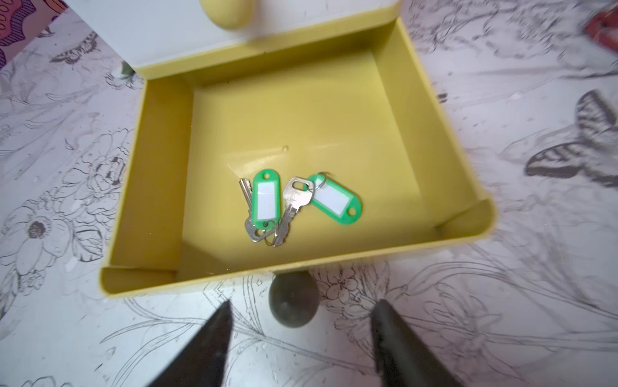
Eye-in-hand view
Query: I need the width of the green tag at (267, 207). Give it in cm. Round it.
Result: roughly 2 centimetres
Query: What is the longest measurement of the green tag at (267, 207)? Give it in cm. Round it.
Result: roughly 5 centimetres
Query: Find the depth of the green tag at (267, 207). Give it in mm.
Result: roughly 168 millimetres
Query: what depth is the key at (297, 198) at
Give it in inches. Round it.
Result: roughly 7 inches
